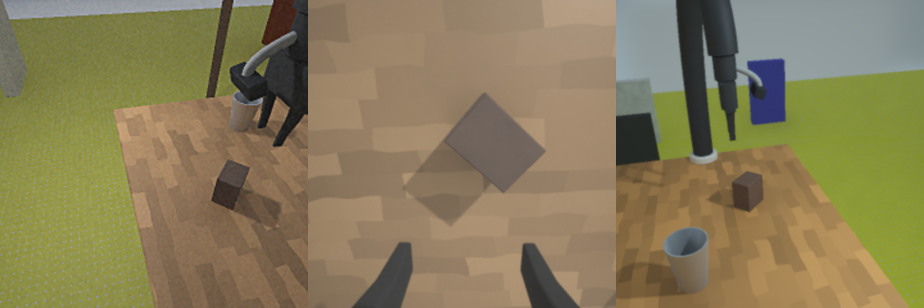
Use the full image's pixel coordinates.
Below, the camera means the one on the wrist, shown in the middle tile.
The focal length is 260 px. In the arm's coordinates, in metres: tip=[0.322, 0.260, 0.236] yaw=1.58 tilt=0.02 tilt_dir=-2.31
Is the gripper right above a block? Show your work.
Block: at (494, 143)
Where the gripper would land: (469, 158)
Gap right in the image ≈ 0.018 m
Gap up in the image ≈ 0.030 m
Image right, in the arm's axes = (cos(yaw), sin(yaw)) = (cos(1.58), sin(1.58)) = (-0.009, 1.000)
Image up, in the arm's axes = (-sin(yaw), cos(yaw)) = (-1.000, -0.009)
Move = gap right × image right + gap up × image up = 0.018 × (-0.009, 1.000) + 0.030 × (-1.000, -0.009) = (-0.030, 0.018) m
New position = tip + move = (0.322, 0.260) + (-0.030, 0.018) = (0.292, 0.278) m
Distance to move = √((-0.030)² + 0.018²) = 0.035 m
Lined up (within 0.02 m)? 0.035 ≥ 0.02, so no
